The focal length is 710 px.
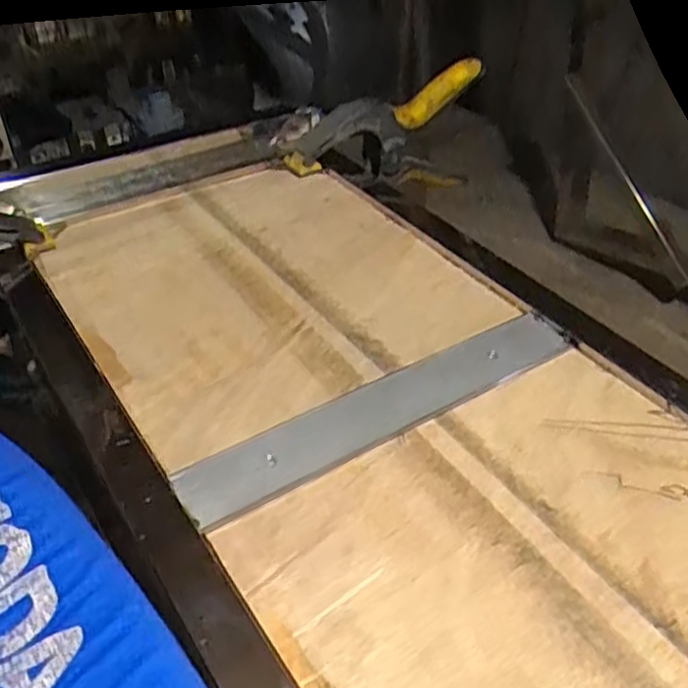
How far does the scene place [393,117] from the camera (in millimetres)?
699

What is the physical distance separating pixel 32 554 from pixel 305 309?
0.913 ft

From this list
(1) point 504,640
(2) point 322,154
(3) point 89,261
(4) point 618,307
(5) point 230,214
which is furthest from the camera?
(4) point 618,307

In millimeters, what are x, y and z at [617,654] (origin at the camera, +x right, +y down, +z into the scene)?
(112, 127, 291)

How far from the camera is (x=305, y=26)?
1.188 meters

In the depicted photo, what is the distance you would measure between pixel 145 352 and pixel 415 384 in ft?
0.537

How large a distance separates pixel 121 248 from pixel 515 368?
1.013 ft

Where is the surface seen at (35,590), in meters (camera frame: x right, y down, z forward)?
(-0.096, 0.076, 0.220)

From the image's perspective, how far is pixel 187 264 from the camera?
1.668ft

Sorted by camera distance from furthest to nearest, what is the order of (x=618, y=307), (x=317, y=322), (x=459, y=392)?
(x=618, y=307), (x=317, y=322), (x=459, y=392)

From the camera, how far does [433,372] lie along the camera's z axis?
42.3 cm

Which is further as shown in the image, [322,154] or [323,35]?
[323,35]

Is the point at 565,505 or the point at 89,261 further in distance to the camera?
the point at 89,261

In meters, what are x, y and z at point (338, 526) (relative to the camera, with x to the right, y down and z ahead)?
(-0.003, 0.087, 0.339)

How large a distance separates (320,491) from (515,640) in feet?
0.372

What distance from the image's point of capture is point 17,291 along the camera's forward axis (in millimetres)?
526

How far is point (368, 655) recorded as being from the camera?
29.1cm

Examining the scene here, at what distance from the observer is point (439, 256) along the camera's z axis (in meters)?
0.529

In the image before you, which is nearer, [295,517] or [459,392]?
[295,517]

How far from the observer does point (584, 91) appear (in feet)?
4.067

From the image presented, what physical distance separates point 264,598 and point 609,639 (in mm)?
146

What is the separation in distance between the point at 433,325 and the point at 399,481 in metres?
0.133

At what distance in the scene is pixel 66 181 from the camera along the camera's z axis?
552 millimetres
